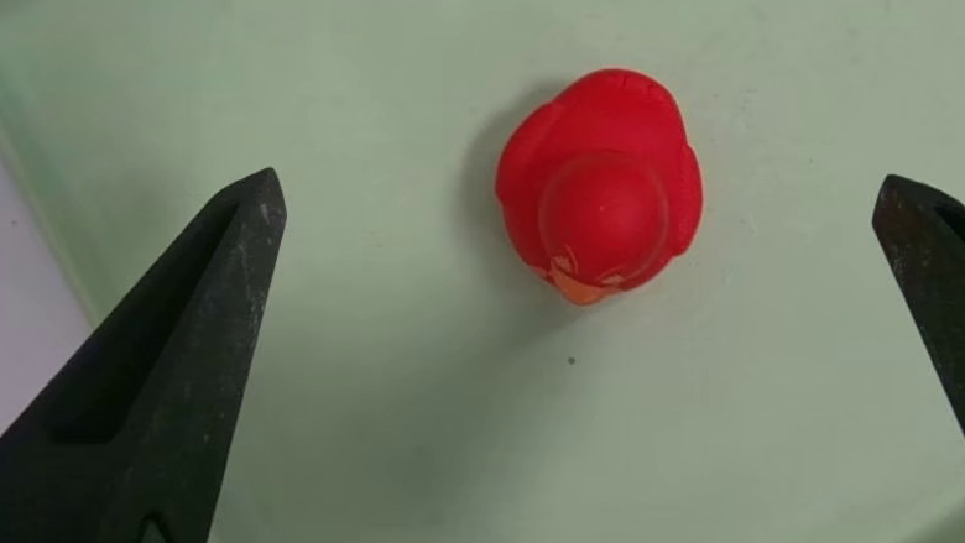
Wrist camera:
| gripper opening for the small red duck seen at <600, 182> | 4cm |
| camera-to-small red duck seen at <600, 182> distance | 16cm |
